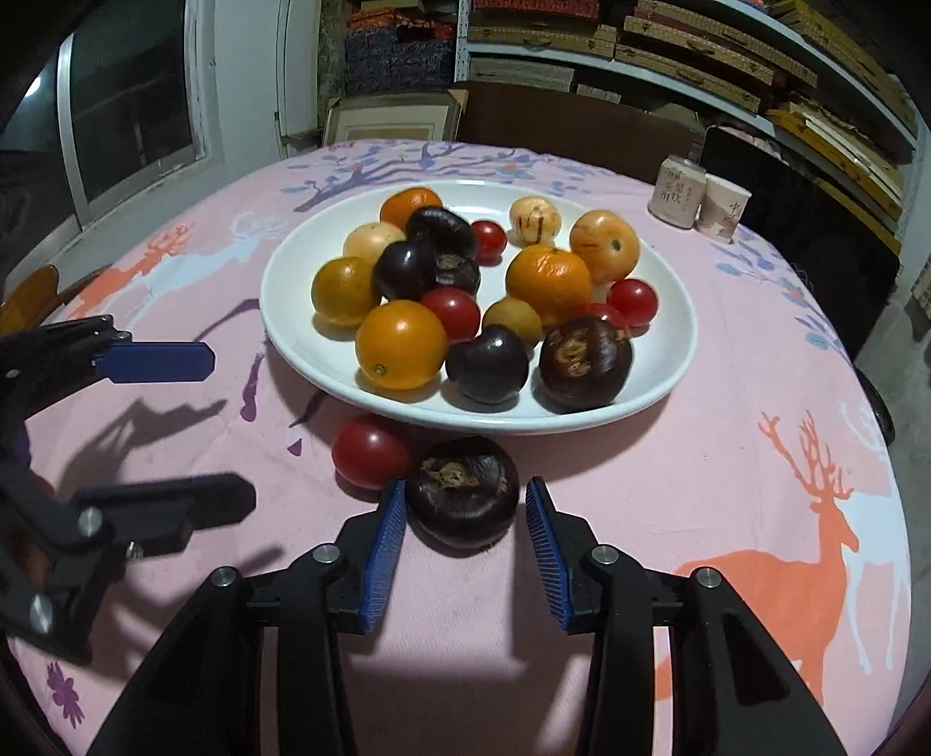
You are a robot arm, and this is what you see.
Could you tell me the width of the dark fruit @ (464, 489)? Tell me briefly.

About 3.8cm, judging by the image.

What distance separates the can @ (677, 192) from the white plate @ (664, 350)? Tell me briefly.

Estimated: 32.9cm.

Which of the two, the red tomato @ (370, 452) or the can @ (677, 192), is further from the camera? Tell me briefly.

The can, it's more distant.

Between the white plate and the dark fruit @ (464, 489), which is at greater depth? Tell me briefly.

The white plate sits farther back.

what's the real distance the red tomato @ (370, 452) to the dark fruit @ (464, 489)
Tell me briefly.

Looks like 3.5cm.

